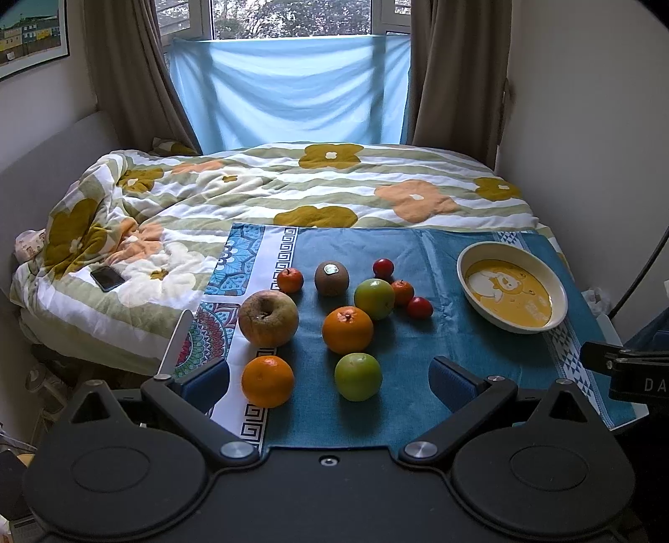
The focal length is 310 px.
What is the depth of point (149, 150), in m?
1.51
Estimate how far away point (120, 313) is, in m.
0.67
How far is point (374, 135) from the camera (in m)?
1.64
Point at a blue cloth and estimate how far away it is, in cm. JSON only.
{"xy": [245, 93], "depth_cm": 142.7}
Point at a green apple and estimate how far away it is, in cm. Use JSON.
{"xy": [358, 378], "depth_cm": 31.7}
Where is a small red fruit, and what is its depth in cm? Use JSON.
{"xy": [419, 308], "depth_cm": 41.2}
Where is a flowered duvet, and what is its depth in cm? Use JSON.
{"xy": [151, 217], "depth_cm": 100.3}
